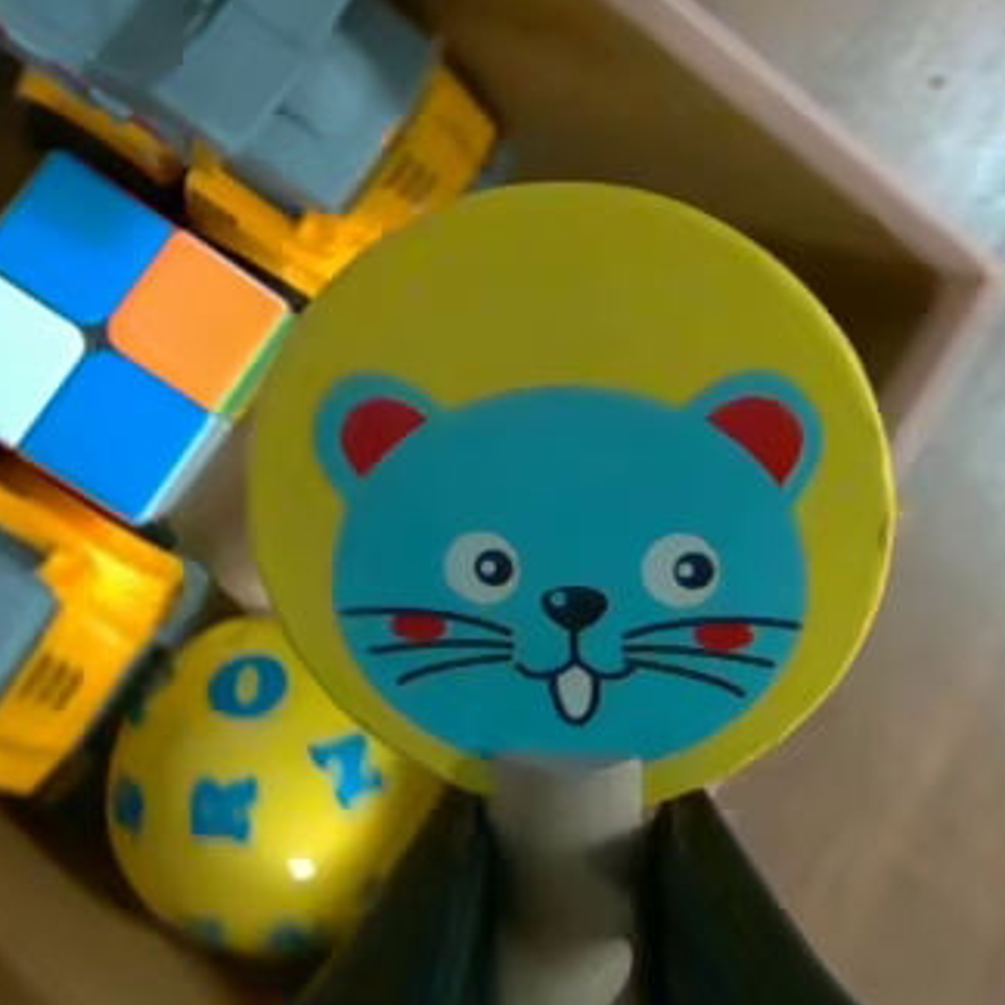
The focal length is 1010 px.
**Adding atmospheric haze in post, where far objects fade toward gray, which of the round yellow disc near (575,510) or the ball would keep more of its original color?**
the round yellow disc

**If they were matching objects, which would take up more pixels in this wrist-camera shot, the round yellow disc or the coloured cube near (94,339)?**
the round yellow disc

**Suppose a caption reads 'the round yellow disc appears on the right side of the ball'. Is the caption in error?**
no

